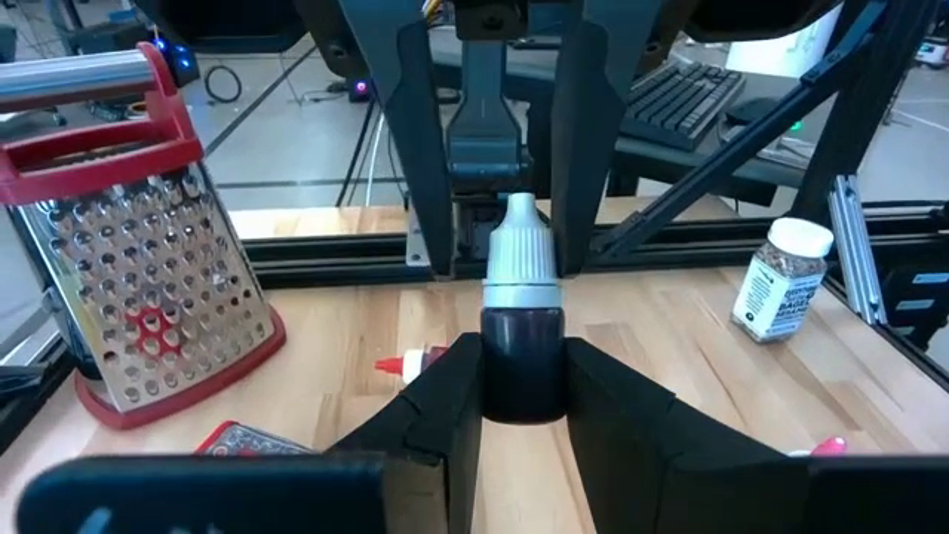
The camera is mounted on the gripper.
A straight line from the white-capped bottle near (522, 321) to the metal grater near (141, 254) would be 13 in long.
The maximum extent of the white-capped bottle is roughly 2 in.
